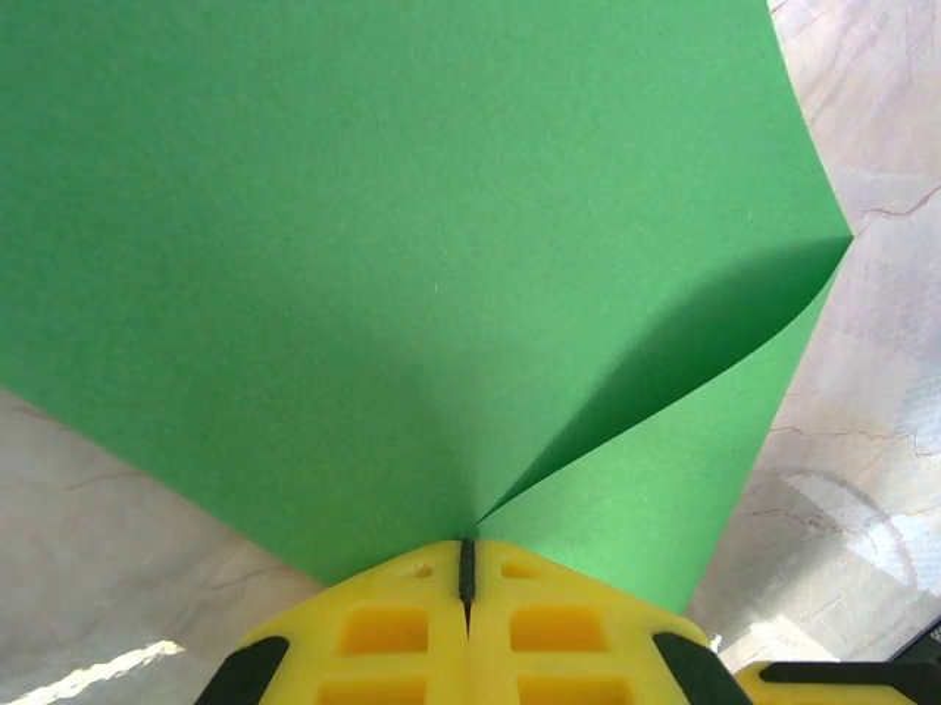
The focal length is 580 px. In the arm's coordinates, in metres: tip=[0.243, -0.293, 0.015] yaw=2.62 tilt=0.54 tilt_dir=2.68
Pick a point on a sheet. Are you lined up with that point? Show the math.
Sheet: at (383, 250)
Going straight down, the gripper lands at: (460, 564)
Gap right in the image ≈ -0.010 m
Gap up in the image ≈ 0.054 m
Image right, in the arm's axes = (cos(yaw), sin(yaw)) = (cos(2.62), sin(2.62)) = (-0.867, 0.498)
Image up, in the arm's axes = (-sin(yaw), cos(yaw)) = (-0.498, -0.867)
Move = gap right × image right + gap up × image up = -0.010 × (-0.867, 0.498) + 0.054 × (-0.498, -0.867) = (-0.018, -0.052) m
Goal = tip + move = (0.243, -0.293) + (-0.018, -0.052) = (0.225, -0.345) m
Length of the move = √((-0.018)² + (-0.052)²) = 0.055 m
Lined up (within 0.02 m)? 0.055 ≥ 0.02, so no
